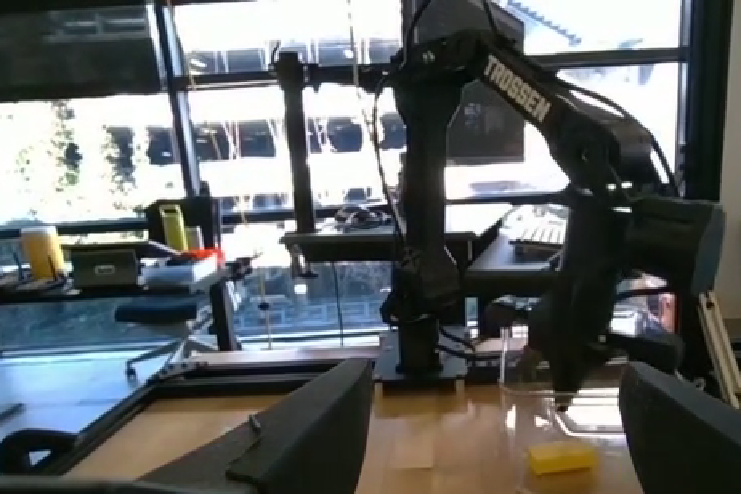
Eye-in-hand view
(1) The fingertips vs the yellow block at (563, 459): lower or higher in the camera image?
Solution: higher
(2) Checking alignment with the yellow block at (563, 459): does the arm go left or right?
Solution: right
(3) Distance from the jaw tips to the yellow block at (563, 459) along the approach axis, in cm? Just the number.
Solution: 33.2
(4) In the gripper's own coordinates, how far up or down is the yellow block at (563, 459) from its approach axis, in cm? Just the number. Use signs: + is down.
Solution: 27.6
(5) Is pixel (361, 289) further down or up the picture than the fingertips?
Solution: up
